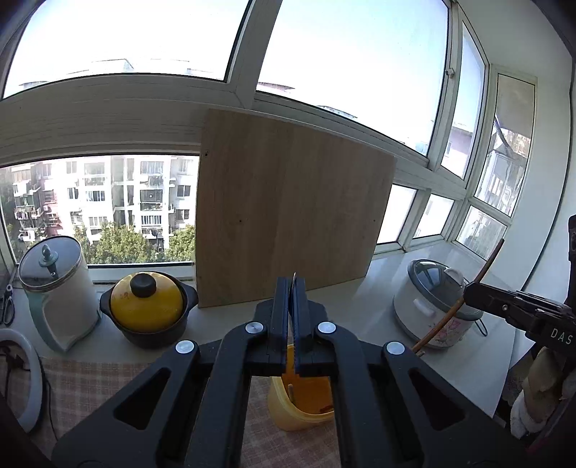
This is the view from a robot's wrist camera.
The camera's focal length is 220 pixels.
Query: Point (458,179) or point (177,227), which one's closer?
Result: Closer: point (177,227)
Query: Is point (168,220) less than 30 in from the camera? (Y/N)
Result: Y
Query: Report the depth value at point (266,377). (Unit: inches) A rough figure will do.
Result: Maybe 13 in.
